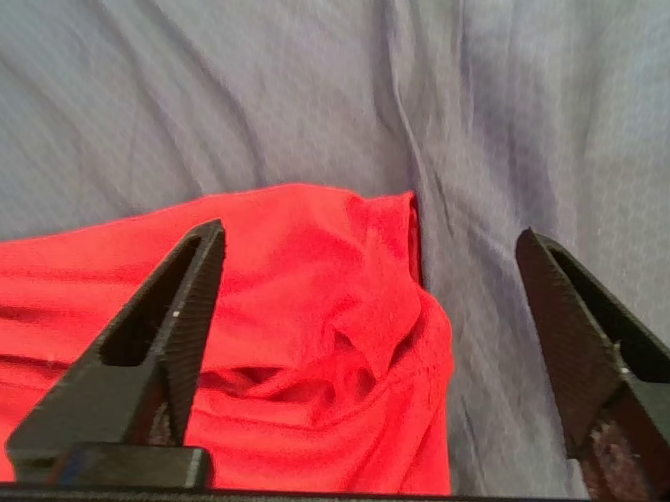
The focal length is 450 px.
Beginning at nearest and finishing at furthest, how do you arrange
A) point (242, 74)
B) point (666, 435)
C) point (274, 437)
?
point (666, 435) → point (274, 437) → point (242, 74)

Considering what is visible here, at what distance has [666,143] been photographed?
0.761 ft

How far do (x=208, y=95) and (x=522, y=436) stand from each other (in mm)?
240

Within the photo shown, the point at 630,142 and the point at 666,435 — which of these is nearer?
the point at 666,435

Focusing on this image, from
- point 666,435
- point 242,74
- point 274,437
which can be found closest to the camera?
point 666,435

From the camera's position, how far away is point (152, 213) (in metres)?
0.248

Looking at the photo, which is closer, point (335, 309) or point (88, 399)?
point (88, 399)

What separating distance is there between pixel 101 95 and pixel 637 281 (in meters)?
0.309

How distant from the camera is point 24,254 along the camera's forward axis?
0.791ft

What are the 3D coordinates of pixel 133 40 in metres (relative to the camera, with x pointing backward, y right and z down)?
(-0.270, -0.121, -0.127)

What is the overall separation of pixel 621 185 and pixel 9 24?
14.57 inches

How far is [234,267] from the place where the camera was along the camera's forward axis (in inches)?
8.85

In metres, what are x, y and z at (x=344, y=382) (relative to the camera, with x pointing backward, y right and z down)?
(-0.207, 0.004, 0.061)

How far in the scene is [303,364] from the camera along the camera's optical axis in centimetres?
20.7

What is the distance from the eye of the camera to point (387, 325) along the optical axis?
205 mm

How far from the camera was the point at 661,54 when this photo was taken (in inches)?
9.58

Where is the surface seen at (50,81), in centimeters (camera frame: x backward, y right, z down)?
(-26.9, -17.1, -10.2)

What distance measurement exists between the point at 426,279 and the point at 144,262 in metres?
0.145

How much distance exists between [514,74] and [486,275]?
10.7cm

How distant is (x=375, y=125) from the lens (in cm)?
24.7

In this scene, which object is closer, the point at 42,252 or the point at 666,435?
the point at 666,435

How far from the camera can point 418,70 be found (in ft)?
0.812

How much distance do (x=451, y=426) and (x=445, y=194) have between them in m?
0.113
